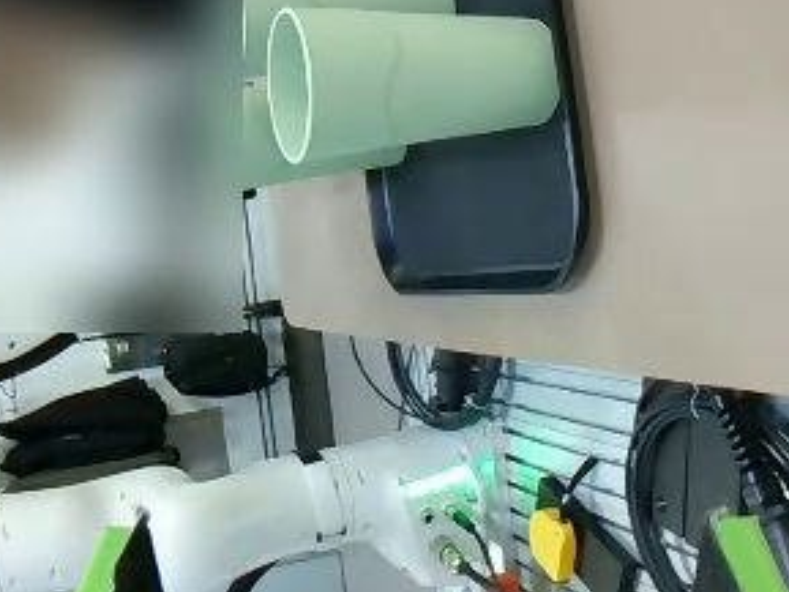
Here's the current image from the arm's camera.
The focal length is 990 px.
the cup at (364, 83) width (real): 7.2 centimetres
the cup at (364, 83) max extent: 17.1 centimetres
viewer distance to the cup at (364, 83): 51.4 centimetres
